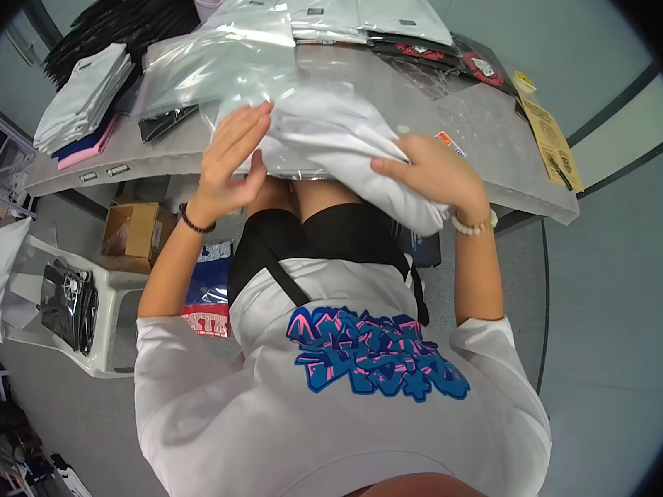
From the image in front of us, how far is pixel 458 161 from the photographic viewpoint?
0.22 m

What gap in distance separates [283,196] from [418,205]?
36.6 centimetres

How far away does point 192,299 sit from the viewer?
2.889 feet

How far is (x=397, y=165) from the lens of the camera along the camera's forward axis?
25.6 cm

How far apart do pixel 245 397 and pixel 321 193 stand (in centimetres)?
44.0

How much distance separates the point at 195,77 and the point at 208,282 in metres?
0.76

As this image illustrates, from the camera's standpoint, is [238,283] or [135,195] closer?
[238,283]

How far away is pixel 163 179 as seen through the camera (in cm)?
105.9

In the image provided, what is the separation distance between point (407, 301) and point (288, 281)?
0.720 ft

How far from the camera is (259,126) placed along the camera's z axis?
0.19 m

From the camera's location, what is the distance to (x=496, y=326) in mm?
276

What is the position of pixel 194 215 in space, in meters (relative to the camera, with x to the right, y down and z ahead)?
(-0.159, -0.040, 0.265)

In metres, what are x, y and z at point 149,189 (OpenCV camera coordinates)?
(-0.905, -0.312, 1.014)

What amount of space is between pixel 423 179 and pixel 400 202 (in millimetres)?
57

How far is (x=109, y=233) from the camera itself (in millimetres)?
835

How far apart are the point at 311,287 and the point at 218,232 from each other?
30.99 inches

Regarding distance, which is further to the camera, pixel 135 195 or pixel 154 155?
pixel 135 195

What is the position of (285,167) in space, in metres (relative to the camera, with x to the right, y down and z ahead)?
(-0.071, -0.128, 0.385)

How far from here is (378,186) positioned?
0.975ft

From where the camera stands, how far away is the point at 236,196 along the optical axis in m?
0.26
